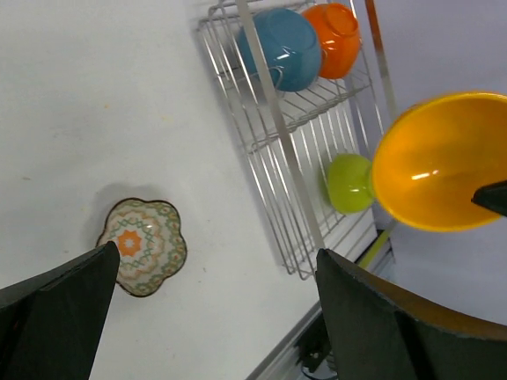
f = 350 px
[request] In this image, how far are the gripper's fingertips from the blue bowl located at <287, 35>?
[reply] 34.8 cm.
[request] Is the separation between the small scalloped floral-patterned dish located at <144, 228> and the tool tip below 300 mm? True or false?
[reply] True.
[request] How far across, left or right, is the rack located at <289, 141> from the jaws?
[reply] 6.9 cm right.
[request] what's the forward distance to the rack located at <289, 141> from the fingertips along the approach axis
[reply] 22.7 cm.
